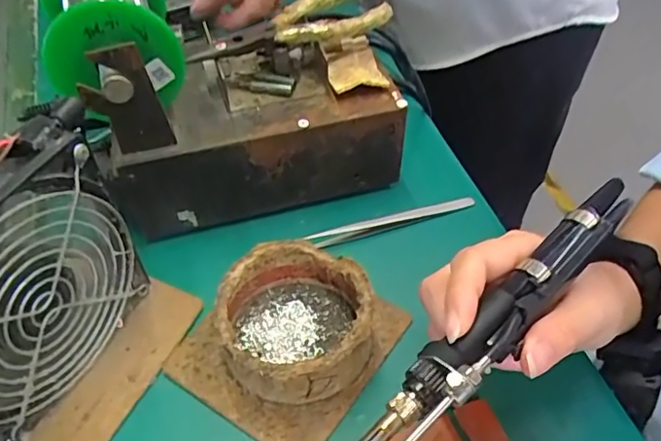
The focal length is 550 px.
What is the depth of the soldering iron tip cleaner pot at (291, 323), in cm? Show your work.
Edge pixels: (293, 240), (293, 404)
Actual span ≈ 8.9 cm
Apparent span = 404 - 240 = 164 px
Distance from the camera = focal length · actual span / apparent span = 550 · 8.9 / 164 = 29.8 cm
